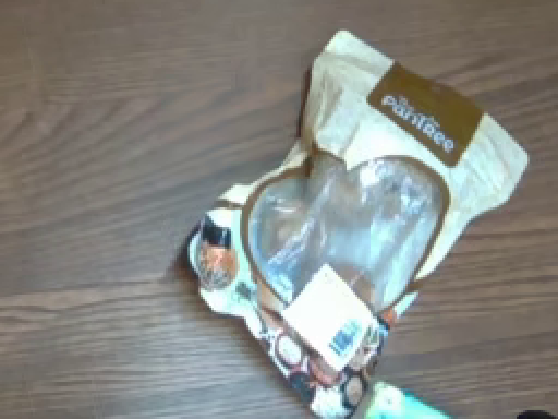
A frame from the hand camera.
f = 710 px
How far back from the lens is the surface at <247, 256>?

41.0 cm from the camera.

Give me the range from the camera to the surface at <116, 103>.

It's roughly 46.4 cm from the lens.

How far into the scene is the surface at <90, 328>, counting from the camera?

The surface at <90, 328> sits about 41.9 cm away.

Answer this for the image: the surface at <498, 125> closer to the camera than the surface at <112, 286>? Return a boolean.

False

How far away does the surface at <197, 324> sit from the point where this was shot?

Depth: 43.3 cm.

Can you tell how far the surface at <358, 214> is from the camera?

Depth: 43.5 cm.

